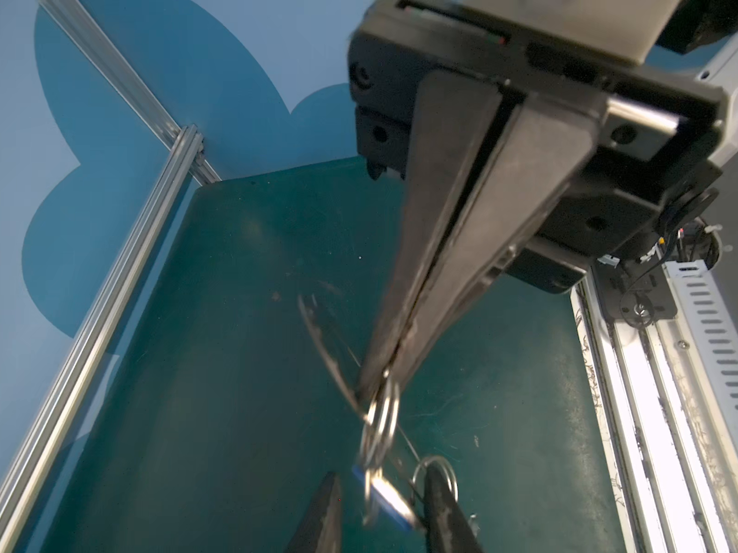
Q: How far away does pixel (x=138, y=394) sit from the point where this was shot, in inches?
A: 19.4 inches.
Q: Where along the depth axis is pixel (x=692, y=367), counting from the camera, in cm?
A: 31.7 centimeters.
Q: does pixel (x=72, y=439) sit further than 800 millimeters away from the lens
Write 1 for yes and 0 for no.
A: 0
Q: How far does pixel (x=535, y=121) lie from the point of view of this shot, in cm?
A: 8.4 centimeters.
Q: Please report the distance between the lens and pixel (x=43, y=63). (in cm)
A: 50.2 centimeters.
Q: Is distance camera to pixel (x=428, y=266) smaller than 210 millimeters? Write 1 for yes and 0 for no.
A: 1
